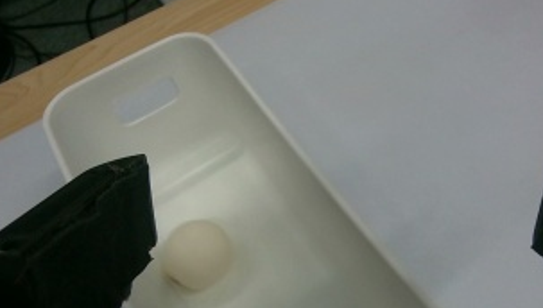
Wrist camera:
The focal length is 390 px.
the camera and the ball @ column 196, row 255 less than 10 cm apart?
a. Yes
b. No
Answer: b.
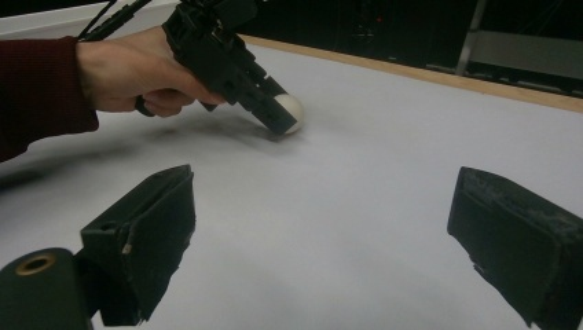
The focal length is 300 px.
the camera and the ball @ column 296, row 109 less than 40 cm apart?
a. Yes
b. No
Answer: a.
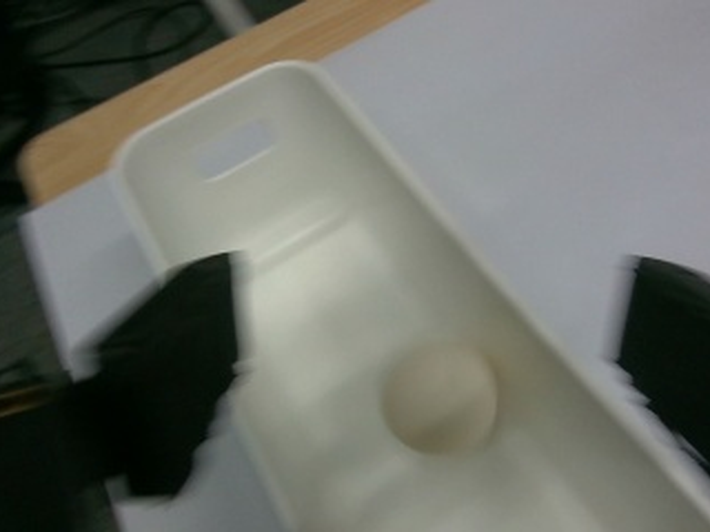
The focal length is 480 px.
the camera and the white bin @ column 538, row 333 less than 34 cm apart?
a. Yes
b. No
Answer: a.
